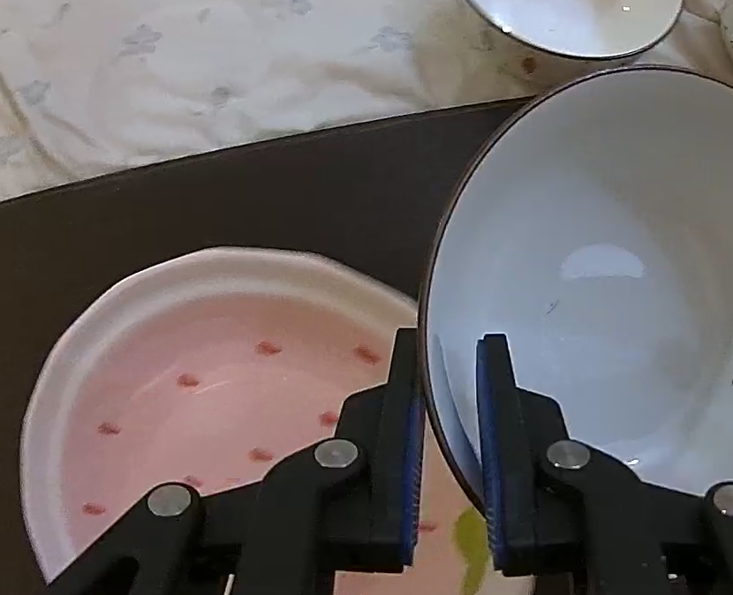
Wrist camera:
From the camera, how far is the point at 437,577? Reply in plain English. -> The depth of the point at 437,577 is 18.8 centimetres.
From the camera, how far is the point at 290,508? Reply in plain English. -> The depth of the point at 290,508 is 7.2 centimetres.
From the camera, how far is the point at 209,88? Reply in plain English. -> The depth of the point at 209,88 is 25.4 centimetres.
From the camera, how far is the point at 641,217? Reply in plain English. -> The depth of the point at 641,217 is 13.3 centimetres.
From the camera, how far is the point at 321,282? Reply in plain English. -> The depth of the point at 321,282 is 18.9 centimetres.
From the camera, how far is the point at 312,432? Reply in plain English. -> The depth of the point at 312,432 is 21.2 centimetres.
